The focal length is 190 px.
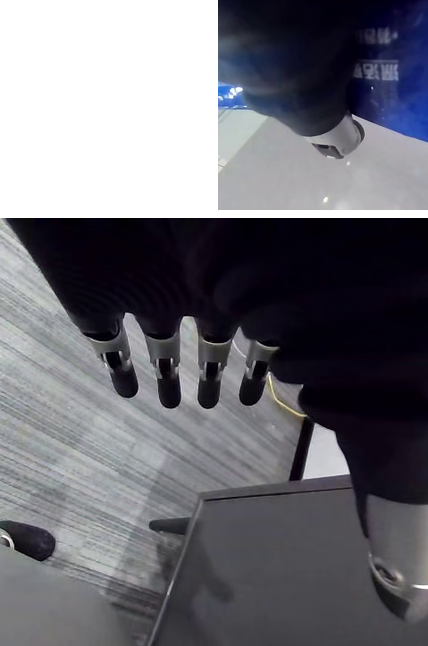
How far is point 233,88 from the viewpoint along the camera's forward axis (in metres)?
0.129

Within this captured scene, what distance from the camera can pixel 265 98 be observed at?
0.069 metres

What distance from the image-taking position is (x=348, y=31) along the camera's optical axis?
0.208ft

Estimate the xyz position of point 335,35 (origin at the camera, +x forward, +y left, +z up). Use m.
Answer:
(0.060, -0.004, 0.021)

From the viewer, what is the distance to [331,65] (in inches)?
2.57

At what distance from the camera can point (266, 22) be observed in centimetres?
5.1

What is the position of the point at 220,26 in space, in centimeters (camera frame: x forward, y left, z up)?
(5.2, 2.5, 1.9)

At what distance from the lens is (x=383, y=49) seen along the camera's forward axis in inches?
2.69

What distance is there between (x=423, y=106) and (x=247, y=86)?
61 mm

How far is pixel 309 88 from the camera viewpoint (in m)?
0.066

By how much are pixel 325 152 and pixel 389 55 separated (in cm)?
5.7

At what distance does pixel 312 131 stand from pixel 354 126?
0.073 feet

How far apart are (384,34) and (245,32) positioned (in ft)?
0.142

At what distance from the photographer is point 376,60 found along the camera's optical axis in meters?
0.070

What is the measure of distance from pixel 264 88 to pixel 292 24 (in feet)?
0.075

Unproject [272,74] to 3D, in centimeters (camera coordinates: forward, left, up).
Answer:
(6.1, 1.5, 0.9)

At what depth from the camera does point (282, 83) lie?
0.063 metres
